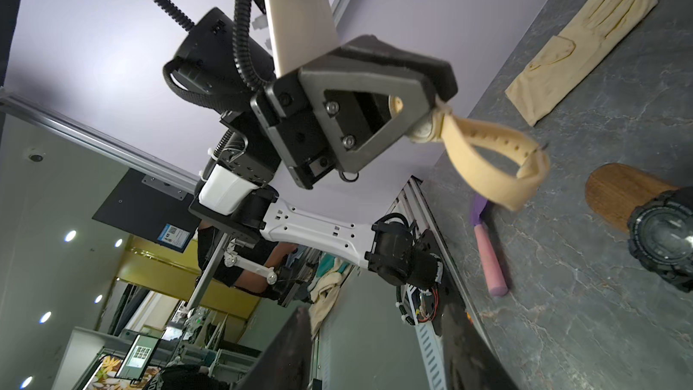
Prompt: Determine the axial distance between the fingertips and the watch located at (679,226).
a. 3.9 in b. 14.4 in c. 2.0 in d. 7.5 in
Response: a. 3.9 in

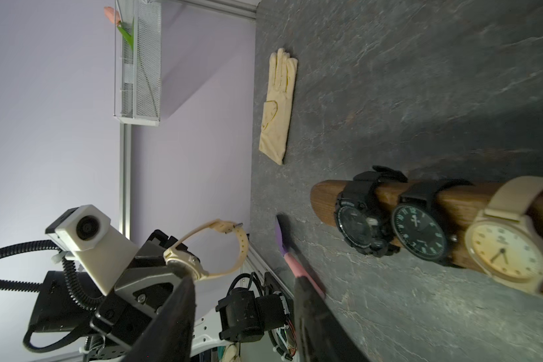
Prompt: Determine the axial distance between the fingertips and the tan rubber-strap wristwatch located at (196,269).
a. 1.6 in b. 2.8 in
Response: b. 2.8 in

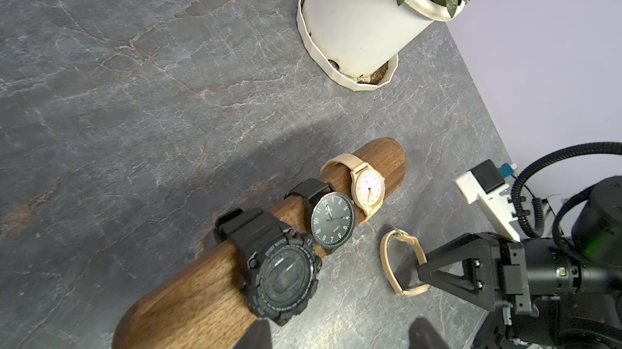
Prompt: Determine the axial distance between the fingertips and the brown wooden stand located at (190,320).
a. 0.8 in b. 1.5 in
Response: b. 1.5 in

